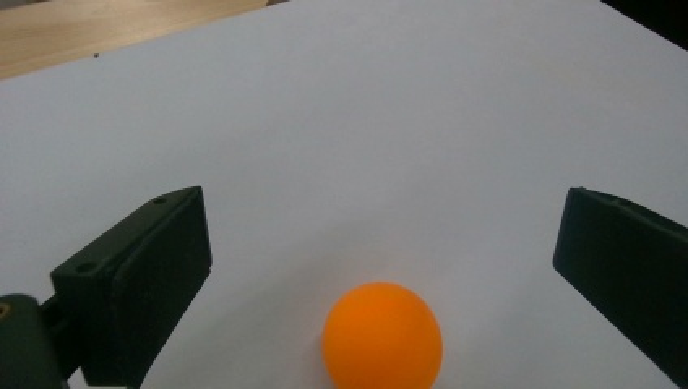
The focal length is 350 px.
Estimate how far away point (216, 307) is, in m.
0.135
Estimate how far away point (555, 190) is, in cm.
19.2
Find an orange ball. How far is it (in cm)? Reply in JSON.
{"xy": [382, 336], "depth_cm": 10.4}
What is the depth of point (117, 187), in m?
0.157
